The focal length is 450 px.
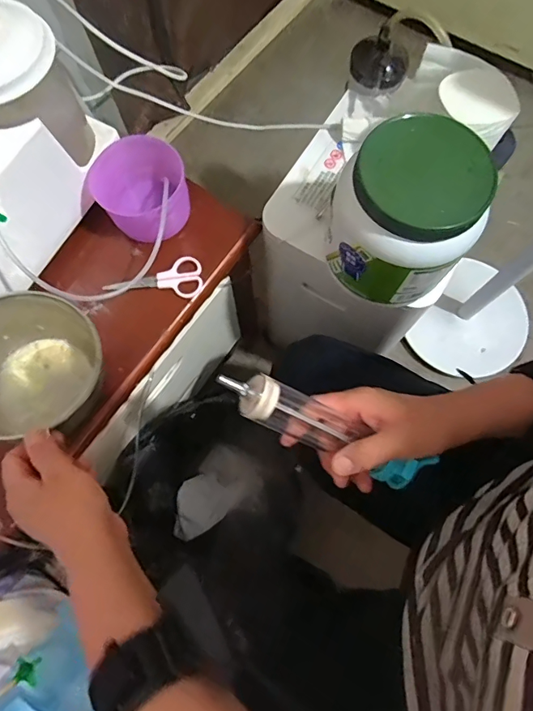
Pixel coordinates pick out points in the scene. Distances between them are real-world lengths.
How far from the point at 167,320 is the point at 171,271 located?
6.1cm

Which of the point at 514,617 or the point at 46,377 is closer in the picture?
the point at 514,617

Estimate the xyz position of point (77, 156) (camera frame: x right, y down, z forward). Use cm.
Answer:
(-21.3, -22.6, 49.5)

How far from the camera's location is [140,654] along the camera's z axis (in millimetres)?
300

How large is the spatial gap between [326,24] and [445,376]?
864 millimetres

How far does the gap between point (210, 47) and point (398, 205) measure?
3.381ft

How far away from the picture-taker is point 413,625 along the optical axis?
1.399ft

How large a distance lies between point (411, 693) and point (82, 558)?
30.3 cm

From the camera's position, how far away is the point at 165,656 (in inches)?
11.96

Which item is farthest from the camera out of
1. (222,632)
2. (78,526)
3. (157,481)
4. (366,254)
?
(157,481)

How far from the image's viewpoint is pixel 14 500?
379mm

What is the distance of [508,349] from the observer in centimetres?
95.1

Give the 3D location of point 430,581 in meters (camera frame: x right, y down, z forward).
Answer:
(0.151, 0.206, 0.432)

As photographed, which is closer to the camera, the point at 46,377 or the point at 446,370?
the point at 46,377

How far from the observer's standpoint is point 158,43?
940 mm

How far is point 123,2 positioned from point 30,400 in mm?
830

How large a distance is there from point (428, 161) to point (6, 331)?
46.7 cm

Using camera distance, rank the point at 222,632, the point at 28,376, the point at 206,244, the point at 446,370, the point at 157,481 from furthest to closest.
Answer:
the point at 446,370, the point at 157,481, the point at 206,244, the point at 28,376, the point at 222,632

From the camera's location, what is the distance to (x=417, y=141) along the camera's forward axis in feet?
1.241

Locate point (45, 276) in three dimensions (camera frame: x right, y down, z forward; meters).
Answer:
(-0.284, -0.103, 0.579)

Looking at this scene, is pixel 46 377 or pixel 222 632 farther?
pixel 46 377

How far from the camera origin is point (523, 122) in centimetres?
91.6

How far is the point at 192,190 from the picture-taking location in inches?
21.97
